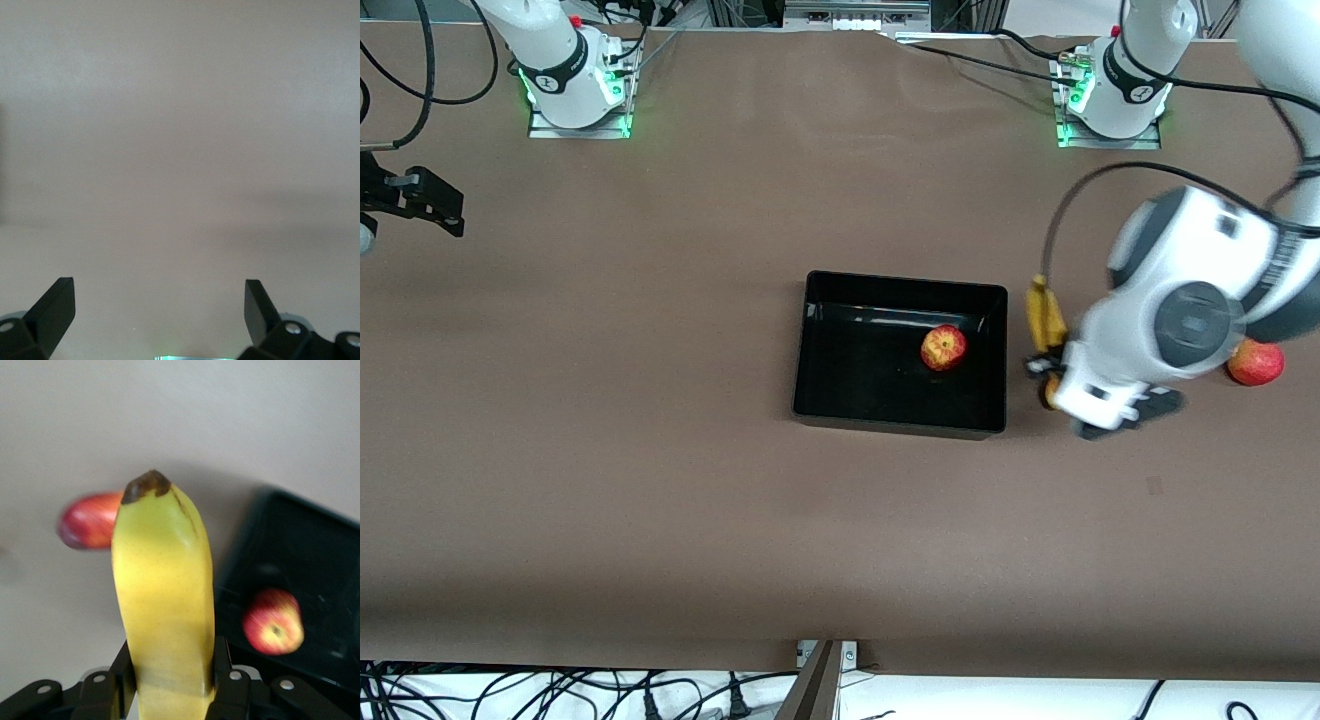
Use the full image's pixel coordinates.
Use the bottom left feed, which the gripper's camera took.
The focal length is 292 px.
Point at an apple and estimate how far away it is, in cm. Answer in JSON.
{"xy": [273, 621], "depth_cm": 31.7}
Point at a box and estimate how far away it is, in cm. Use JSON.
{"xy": [305, 532], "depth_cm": 34.6}
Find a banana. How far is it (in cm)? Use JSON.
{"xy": [164, 607], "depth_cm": 10.5}
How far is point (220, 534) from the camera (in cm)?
36.0
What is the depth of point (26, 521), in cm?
38.0
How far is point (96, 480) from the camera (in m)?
0.352
